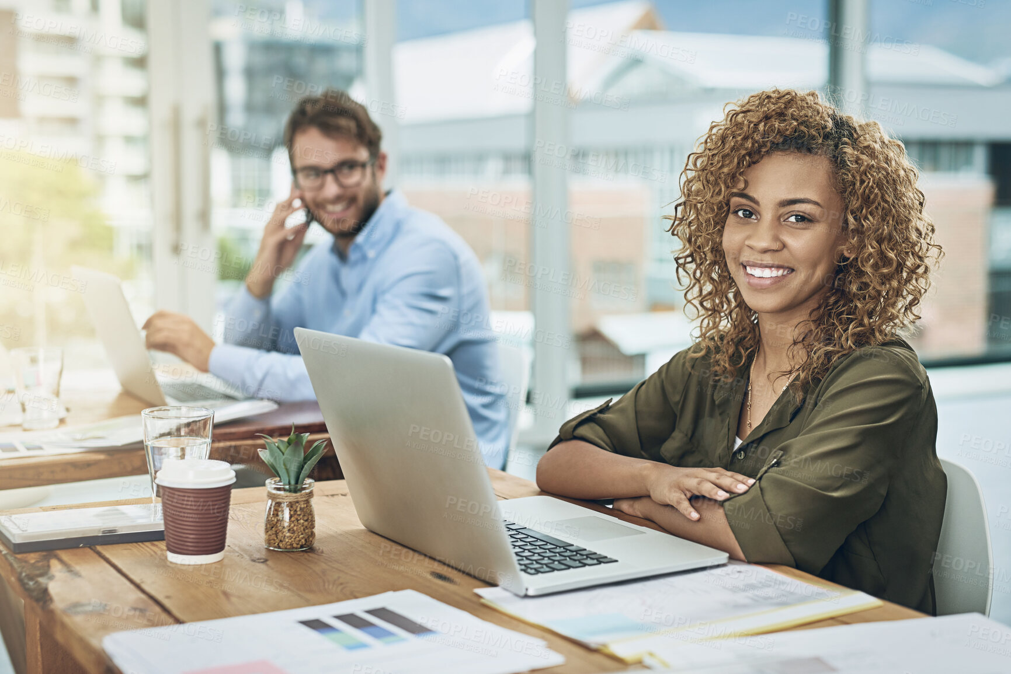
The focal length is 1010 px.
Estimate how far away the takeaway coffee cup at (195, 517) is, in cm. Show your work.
Edge pixels: (195, 459), (195, 564)
True size ~ 11.5 cm
Apparent size = 564 - 459 = 105 px
Distance from the camera = focal length * true size / apparent size = 1010 * 11.5 / 105 = 110.6 cm
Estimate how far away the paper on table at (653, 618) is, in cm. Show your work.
Edge pixels: (475, 590), (879, 603)
True size ~ 38.4 cm
Apparent size = sqrt((879 - 475)**2 + (603 - 590)**2) = 404 px
Distance from the camera = focal length * true size / apparent size = 1010 * 38.4 / 404 = 96.0 cm
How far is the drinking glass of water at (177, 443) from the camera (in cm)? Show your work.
Edge pixels: (156, 406), (156, 502)
True size ~ 11.4 cm
Apparent size = 502 - 406 = 96 px
Distance from the camera = focal length * true size / apparent size = 1010 * 11.4 / 96 = 119.9 cm
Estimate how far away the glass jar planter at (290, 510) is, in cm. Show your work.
Edge pixels: (277, 477), (277, 550)
True size ~ 8.4 cm
Apparent size = 550 - 477 = 73 px
Distance from the camera = focal length * true size / apparent size = 1010 * 8.4 / 73 = 116.2 cm
